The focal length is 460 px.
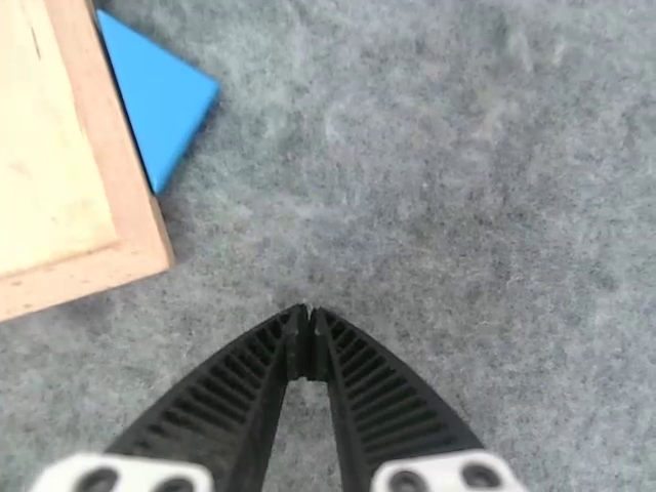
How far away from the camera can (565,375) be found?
151 millimetres

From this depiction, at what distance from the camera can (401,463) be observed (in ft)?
0.25

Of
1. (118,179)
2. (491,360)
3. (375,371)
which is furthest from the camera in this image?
(491,360)

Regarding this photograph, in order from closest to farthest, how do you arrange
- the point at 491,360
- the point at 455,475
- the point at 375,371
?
the point at 455,475 → the point at 375,371 → the point at 491,360

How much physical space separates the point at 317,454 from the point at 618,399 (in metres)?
0.10

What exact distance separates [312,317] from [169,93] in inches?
2.86

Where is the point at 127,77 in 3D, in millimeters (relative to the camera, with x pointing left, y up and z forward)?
(52, 43, 123)

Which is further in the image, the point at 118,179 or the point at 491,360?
the point at 491,360

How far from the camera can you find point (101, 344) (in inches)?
5.02

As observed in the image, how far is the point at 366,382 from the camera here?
0.325 ft

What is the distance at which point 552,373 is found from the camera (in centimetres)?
15.1

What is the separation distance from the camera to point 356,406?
0.09 m

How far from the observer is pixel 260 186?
0.443 feet

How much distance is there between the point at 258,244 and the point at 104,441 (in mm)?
68

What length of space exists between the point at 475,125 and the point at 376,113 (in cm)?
3.2

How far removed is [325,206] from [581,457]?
117 mm

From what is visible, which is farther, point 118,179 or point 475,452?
point 118,179

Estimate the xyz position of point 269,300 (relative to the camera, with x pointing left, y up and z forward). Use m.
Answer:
(0.016, -0.017, 0.135)

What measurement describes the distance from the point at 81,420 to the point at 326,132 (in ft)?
0.34

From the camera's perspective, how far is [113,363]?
0.13 meters

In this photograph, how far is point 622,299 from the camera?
0.509ft

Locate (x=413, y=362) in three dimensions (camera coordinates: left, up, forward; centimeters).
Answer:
(-2.7, -3.7, 14.2)

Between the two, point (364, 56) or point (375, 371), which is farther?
point (364, 56)
